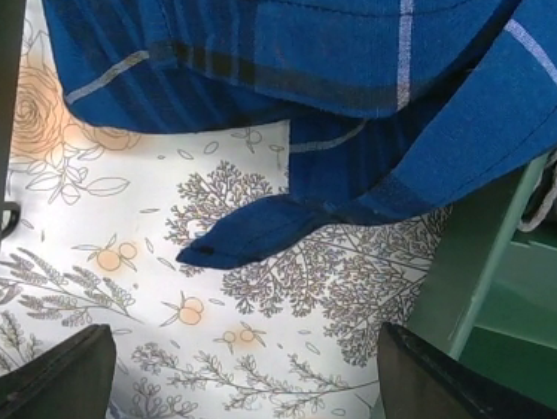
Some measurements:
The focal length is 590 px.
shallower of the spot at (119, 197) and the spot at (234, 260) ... The spot at (234, 260)
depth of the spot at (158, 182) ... 26.8 cm
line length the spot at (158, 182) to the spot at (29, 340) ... 11.2 cm
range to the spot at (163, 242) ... 27.5 cm
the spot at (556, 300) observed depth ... 27.1 cm
